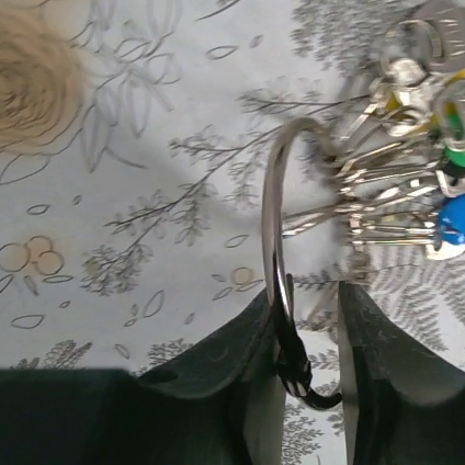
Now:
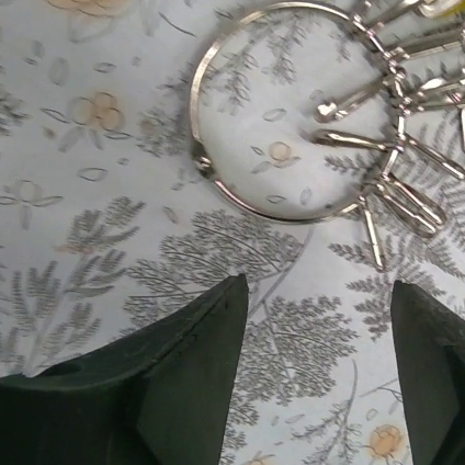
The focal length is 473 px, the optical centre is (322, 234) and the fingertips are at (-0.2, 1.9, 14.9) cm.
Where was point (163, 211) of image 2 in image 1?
[115, 348]
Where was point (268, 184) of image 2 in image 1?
[230, 309]
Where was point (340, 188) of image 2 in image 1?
[305, 303]
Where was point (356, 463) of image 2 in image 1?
out of view
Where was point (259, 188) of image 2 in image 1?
[221, 313]
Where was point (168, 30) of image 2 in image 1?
[114, 164]
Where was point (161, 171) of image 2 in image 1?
[111, 309]
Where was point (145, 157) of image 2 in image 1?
[91, 297]
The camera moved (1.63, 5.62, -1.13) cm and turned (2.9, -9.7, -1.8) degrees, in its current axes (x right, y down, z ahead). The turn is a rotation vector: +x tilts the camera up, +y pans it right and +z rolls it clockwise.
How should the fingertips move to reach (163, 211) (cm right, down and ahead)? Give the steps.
In image 1: (115, 348)
Lens distortion: small
With the camera's turn undone = (115, 348) rotated by (-2.9, 9.7, 1.8) degrees = (199, 361)
Disparity in y = 361 − 211 = 150 px
Pixels from centre = 361 − 234 = 127 px
Depth = (focal length × move down − pixels from centre × move ahead) / disparity = (473 × 5.62 − 127 × (-1.13)) / 150 = (2658.26 − (-143.51)) / 150 = 2801.77 / 150 = 18.7 cm
Right of the camera = (x − centre x) × depth / focal length = (163 − 322) × 18.7 / 473 = -6.3 cm
Down from the camera = (y − centre y) × depth / focal length = (211 − 234) × 18.7 / 473 = -0.9 cm
From the fingertips = (right, down, depth) − fingertips = (-6.3, -0.9, 18.7) − (-0.2, 1.9, 14.9) = (-6.1, -2.8, 3.8) cm
Between the fingers? no
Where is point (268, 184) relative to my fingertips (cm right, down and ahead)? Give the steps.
In image 1: (230, 309)
Lens distortion: small
With the camera's turn undone = (230, 309) rotated by (-2.9, 9.7, 1.8) degrees = (308, 331)
Disparity in y = 331 − 184 = 147 px
Pixels from centre = 331 − 234 = 97 px
Depth = (focal length × move down − pixels from centre × move ahead) / disparity = (473 × 5.62 − 97 × (-1.13)) / 147 = (2658.26 − (-109.61)) / 147 = 2767.87 / 147 = 18.8 cm
Right of the camera = (x − centre x) × depth / focal length = (268 − 322) × 18.8 / 473 = -2.1 cm
Down from the camera = (y − centre y) × depth / focal length = (184 − 234) × 18.8 / 473 = -2.0 cm
From the fingertips = (right, down, depth) − fingertips = (-2.1, -2.0, 18.8) − (-0.2, 1.9, 14.9) = (-1.9, -3.9, 3.9) cm
Between the fingers? no
